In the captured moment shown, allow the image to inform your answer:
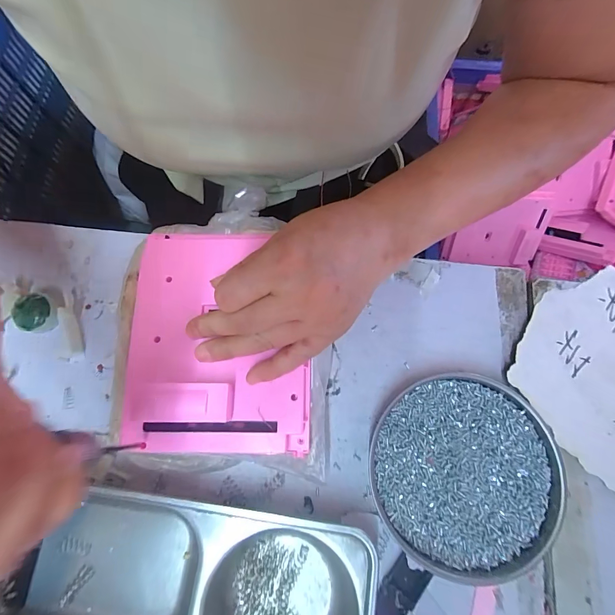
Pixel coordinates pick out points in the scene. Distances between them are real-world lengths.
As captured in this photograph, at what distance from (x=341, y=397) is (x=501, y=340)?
14.7cm

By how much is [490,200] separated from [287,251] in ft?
0.517

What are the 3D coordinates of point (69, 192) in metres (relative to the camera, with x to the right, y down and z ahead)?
(-0.710, -0.344, 1.024)

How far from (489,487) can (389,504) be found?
0.077 m

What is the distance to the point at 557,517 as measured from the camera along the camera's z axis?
244 millimetres

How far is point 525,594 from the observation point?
0.250 metres

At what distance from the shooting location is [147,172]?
413mm

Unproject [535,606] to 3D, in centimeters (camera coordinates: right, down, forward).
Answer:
(16.5, 21.6, 24.7)

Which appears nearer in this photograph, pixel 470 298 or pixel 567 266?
pixel 470 298

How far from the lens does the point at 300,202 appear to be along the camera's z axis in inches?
14.49

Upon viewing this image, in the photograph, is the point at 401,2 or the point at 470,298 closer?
the point at 401,2

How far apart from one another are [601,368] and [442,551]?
7.52 inches

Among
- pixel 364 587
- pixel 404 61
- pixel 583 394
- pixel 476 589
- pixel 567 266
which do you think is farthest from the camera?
pixel 567 266

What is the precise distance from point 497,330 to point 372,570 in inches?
8.24

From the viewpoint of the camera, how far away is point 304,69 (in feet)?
0.647

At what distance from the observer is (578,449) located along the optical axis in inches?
10.43

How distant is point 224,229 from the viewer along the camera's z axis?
0.284 meters

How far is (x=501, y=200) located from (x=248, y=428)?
240mm

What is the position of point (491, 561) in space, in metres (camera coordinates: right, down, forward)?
(0.129, 0.178, 0.240)

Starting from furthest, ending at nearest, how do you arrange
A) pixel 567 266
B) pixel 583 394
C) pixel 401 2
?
pixel 567 266
pixel 583 394
pixel 401 2

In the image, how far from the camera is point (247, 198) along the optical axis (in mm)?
288

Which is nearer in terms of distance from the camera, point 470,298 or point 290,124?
point 290,124

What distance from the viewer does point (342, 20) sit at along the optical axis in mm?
177
